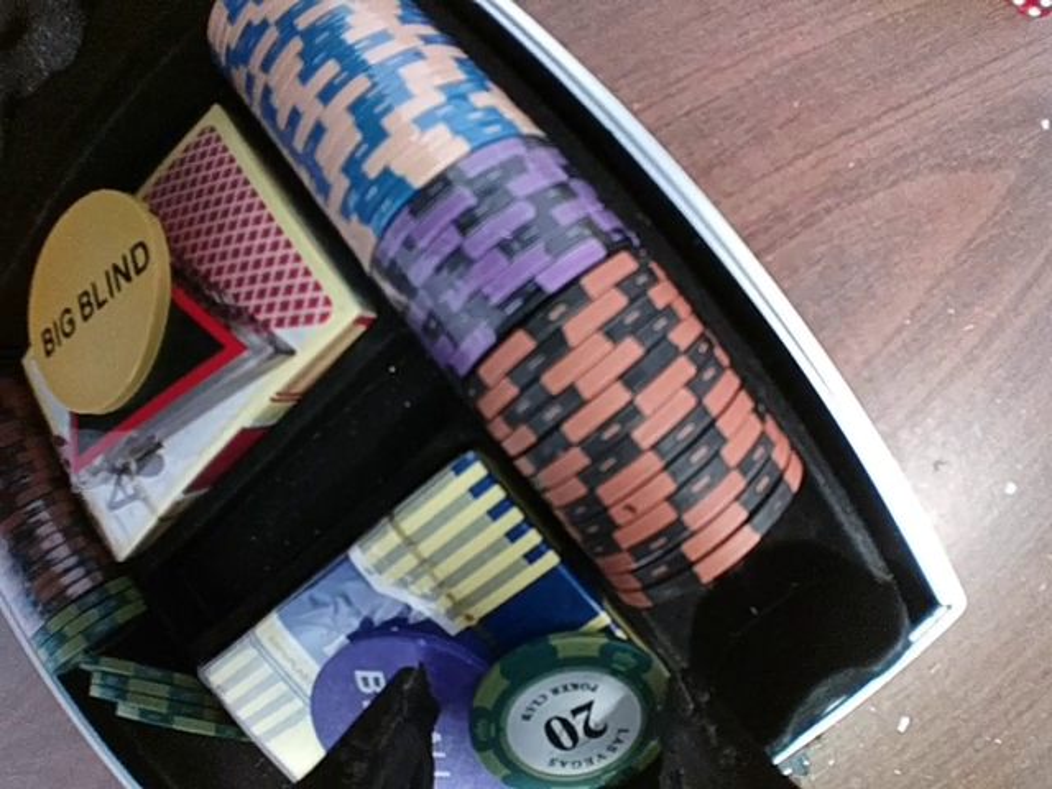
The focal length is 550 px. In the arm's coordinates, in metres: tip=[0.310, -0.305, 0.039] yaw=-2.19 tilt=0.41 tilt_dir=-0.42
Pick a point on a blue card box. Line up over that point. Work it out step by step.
Blue card box: pixel (419, 600)
Where the gripper would land: (546, 697)
Gap right in the image ~ -0.024 m
Gap up in the image ~ 0.017 m
Image right, in the arm's axes = (cos(yaw), sin(yaw)) = (cos(-2.19), sin(-2.19)) = (-0.580, -0.814)
Image up, in the arm's axes = (-sin(yaw), cos(yaw)) = (0.814, -0.580)
Move = gap right * image right + gap up * image up = -0.024 * (-0.580, -0.814) + 0.017 * (0.814, -0.580) = (0.028, 0.010) m
New position = tip + move = (0.310, -0.305) + (0.028, 0.010) = (0.338, -0.295) m
Length of the move = sqrt(0.028**2 + 0.010**2) = 0.030 m
Lined up already (within 0.02 m)? 0.030 >= 0.02, so no
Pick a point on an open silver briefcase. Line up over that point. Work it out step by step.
Open silver briefcase: pixel (872, 551)
Where the gripper would land: (546, 697)
Gap right in the image ~ 0.062 m
Gap up in the image ~ 0.027 m
Image right, in the arm's axes = (cos(yaw), sin(yaw)) = (cos(-2.19), sin(-2.19)) = (-0.580, -0.814)
Image up, in the arm's axes = (-sin(yaw), cos(yaw)) = (0.814, -0.580)
Move = gap right * image right + gap up * image up = 0.062 * (-0.580, -0.814) + 0.027 * (0.814, -0.580) = (-0.014, -0.066) m
New position = tip + move = (0.310, -0.305) + (-0.014, -0.066) = (0.296, -0.371) m
Length of the move = sqrt((-0.014)**2 + (-0.066)**2) = 0.067 m
Lined up already (within 0.02 m)? 0.067 >= 0.02, so no
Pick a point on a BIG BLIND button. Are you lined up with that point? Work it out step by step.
BIG BLIND button: pixel (99, 301)
Where the gripper would land: (546, 697)
Gap right in the image ~ -0.090 m
Gap up in the image ~ 0.075 m
Image right, in the arm's axes = (cos(yaw), sin(yaw)) = (cos(-2.19), sin(-2.19)) = (-0.580, -0.814)
Image up, in the arm's axes = (-sin(yaw), cos(yaw)) = (0.814, -0.580)
Move = gap right * image right + gap up * image up = -0.090 * (-0.580, -0.814) + 0.075 * (0.814, -0.580) = (0.113, 0.030) m
New position = tip + move = (0.310, -0.305) + (0.113, 0.030) = (0.423, -0.275) m
Length of the move = sqrt(0.113**2 + 0.030**2) = 0.117 m
Lined up (within 0.02 m)? 0.117 >= 0.02, so no
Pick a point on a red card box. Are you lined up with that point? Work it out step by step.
Red card box: pixel (247, 247)
Where the gripper would land: (546, 697)
Gap right in the image ~ -0.061 m
Gap up in the image ~ 0.086 m
Image right, in the arm's axes = (cos(yaw), sin(yaw)) = (cos(-2.19), sin(-2.19)) = (-0.580, -0.814)
Image up, in the arm's axes = (-sin(yaw), cos(yaw)) = (0.814, -0.580)
Move = gap right * image right + gap up * image up = -0.061 * (-0.580, -0.814) + 0.086 * (0.814, -0.580) = (0.105, 0.000) m
New position = tip + move = (0.310, -0.305) + (0.105, 0.000) = (0.415, -0.305) m
Length of the move = sqrt(0.105**2 + 0.000**2) = 0.105 m
Lined up (within 0.02 m)? 0.105 >= 0.02, so no
